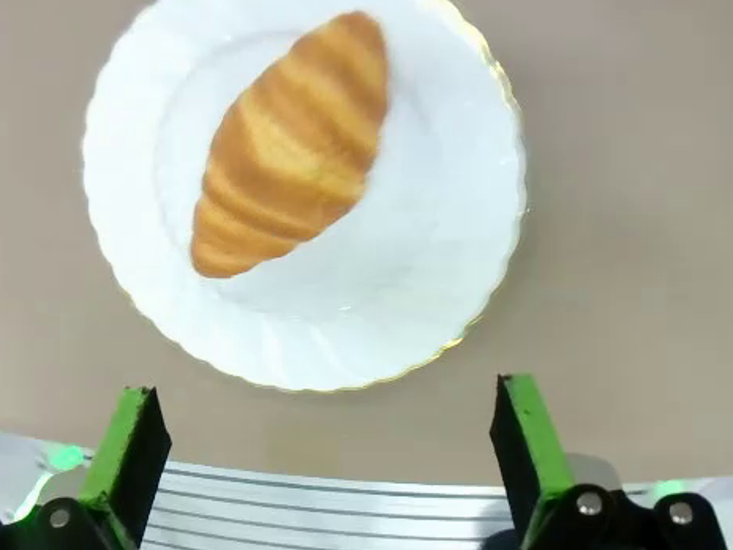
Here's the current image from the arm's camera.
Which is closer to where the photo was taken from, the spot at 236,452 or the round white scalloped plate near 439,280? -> The round white scalloped plate near 439,280
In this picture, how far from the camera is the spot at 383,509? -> 52.0 centimetres
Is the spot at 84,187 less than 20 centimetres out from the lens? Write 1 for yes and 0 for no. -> 0
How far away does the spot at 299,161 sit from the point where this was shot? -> 22.9 centimetres
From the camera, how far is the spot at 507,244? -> 26.4 centimetres
